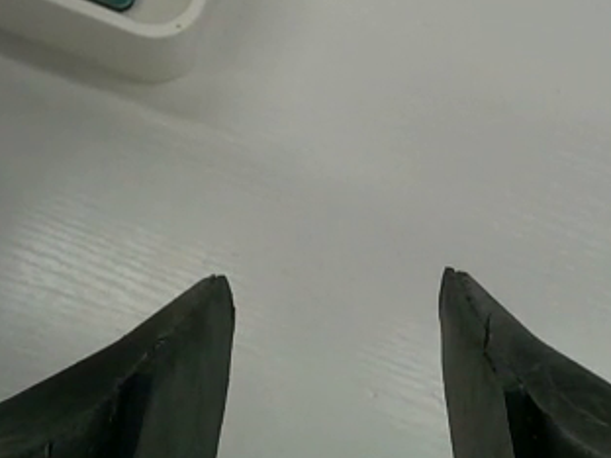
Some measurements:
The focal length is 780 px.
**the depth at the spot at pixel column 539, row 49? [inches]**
The spot at pixel column 539, row 49 sits about 12.4 inches away.

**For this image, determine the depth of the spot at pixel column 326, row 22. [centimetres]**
Approximately 30.9 centimetres.

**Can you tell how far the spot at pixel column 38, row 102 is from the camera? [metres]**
The camera is 0.292 metres from the spot at pixel column 38, row 102.

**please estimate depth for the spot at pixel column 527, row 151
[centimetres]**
Roughly 30.3 centimetres from the viewpoint.

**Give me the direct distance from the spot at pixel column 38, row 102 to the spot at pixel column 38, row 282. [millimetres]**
I get 67 millimetres.

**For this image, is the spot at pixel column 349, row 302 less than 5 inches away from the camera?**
nope

